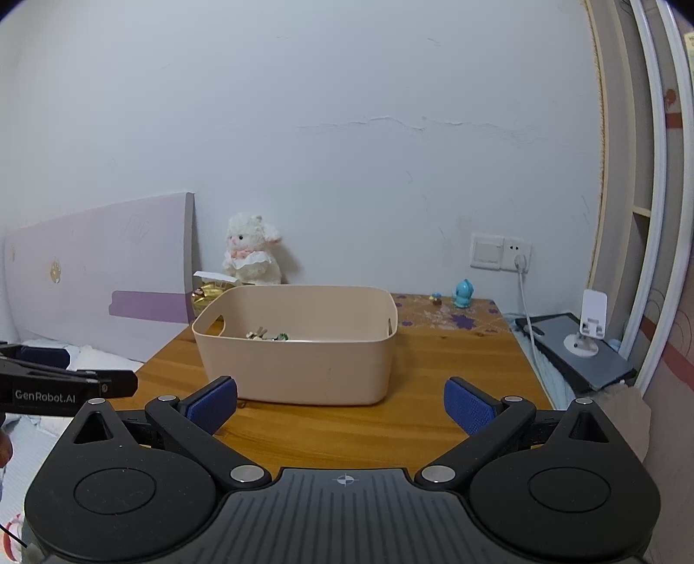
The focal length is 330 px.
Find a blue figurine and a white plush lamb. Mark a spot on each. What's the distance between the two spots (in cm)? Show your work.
Blue figurine: at (461, 296), depth ≈ 75.1 cm
White plush lamb: at (249, 261), depth ≈ 74.1 cm
Gap across the image ≈ 51.3 cm
Depth gap = 75.1 - 74.1 = 1.0 cm
Straight-line distance = sqrt(gap across the image^2 + depth gap^2) = sqrt(51.3^2 + 1.0^2) = 51.3 cm
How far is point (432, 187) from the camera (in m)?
0.736
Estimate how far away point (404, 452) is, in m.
0.364
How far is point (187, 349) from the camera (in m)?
0.586
